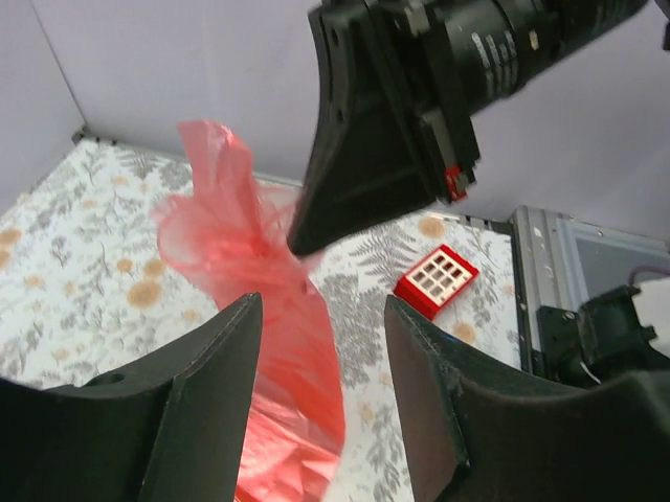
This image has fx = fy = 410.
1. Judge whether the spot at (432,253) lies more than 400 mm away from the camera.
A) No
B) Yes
B)
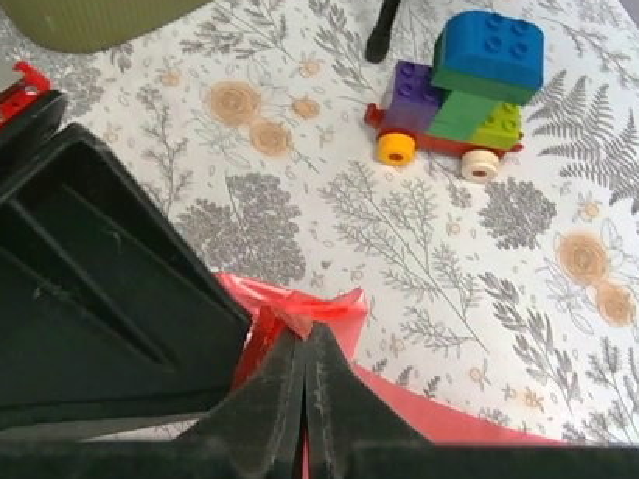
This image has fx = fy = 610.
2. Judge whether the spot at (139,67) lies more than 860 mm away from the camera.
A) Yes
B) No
B)
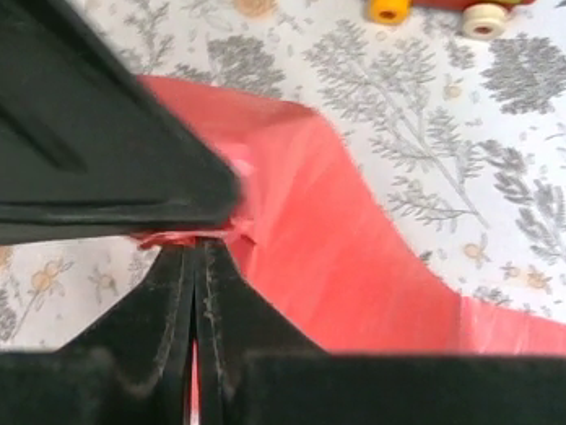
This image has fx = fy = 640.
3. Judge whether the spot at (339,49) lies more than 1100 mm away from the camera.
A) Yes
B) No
B)
